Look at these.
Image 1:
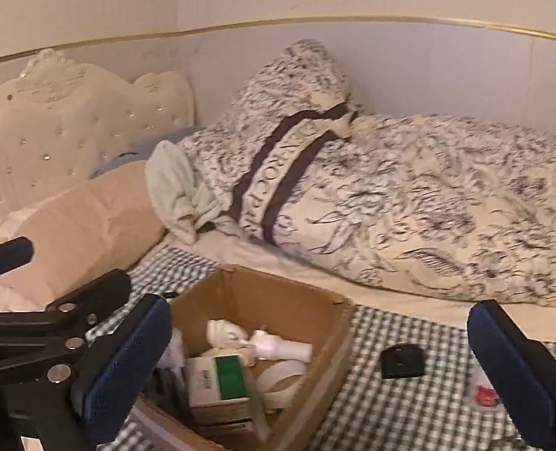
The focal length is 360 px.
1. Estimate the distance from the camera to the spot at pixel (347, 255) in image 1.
about 69.4cm
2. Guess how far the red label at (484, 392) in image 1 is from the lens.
about 38.7cm
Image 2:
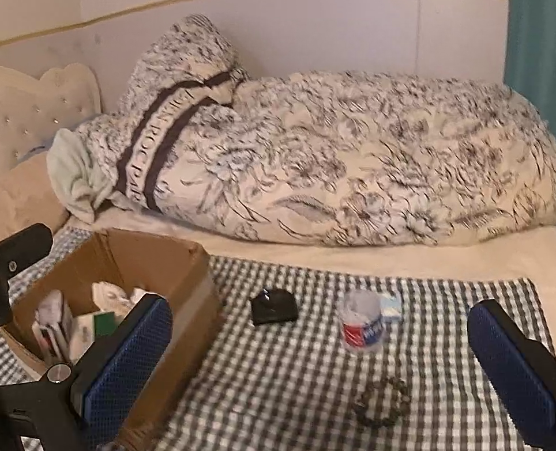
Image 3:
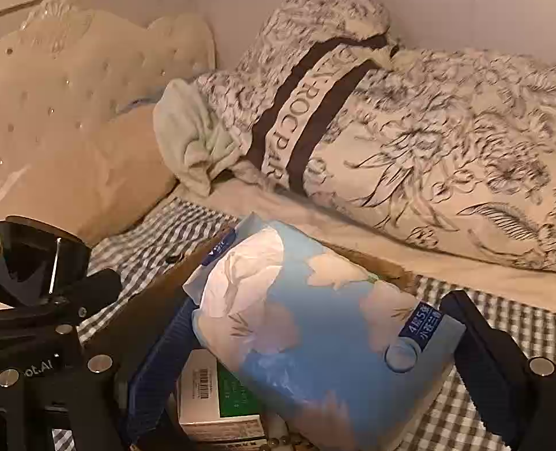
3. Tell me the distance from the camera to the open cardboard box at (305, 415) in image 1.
about 35.6cm
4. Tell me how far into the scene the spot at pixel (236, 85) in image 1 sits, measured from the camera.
about 166.3cm
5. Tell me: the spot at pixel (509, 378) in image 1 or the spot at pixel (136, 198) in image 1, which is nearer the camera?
the spot at pixel (509, 378) in image 1
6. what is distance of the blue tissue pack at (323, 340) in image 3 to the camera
about 9.1cm
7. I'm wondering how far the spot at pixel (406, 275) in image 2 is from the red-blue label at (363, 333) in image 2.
about 20.7cm
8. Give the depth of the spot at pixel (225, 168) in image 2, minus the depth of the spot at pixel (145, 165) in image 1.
-27.8cm
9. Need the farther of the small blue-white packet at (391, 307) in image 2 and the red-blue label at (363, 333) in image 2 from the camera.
the small blue-white packet
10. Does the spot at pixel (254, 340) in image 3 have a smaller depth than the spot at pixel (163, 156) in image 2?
yep
